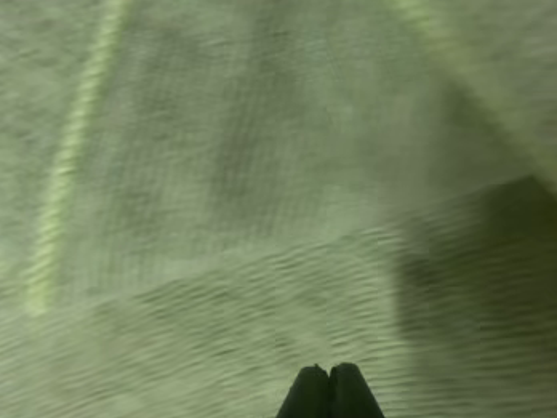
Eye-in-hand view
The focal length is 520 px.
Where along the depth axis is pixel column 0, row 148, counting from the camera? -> 13.6 cm.
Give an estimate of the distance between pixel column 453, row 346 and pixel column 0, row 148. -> About 12.4 cm.
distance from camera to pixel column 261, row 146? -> It's about 12.7 cm away.
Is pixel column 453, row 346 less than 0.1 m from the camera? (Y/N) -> N
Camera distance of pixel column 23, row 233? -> Roughly 14.1 cm.
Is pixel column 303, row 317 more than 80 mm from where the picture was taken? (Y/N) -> Y
